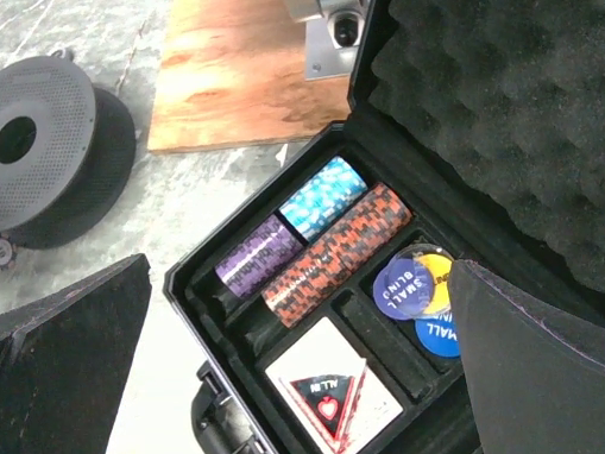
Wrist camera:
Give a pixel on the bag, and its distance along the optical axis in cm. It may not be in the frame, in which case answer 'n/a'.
n/a
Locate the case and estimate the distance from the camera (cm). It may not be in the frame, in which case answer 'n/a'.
245,213, 44.1 cm
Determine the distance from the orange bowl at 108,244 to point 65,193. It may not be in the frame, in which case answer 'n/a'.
n/a
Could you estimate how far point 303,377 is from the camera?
The camera is 40.1 cm from point 303,377.
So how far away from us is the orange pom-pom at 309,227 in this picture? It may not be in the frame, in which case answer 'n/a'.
n/a
